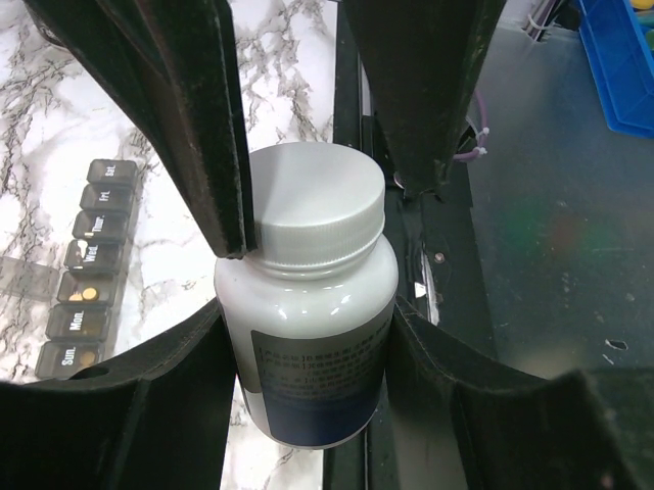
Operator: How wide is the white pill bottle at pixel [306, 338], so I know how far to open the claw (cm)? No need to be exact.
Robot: About 5 cm.
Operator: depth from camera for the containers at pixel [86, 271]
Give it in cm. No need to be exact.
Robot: About 32 cm.
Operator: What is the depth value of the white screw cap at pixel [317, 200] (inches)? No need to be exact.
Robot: About 3 in.
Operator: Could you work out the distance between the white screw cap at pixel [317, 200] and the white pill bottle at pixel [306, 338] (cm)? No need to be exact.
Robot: About 3 cm.
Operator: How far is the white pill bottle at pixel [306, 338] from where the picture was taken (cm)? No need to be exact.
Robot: About 9 cm.
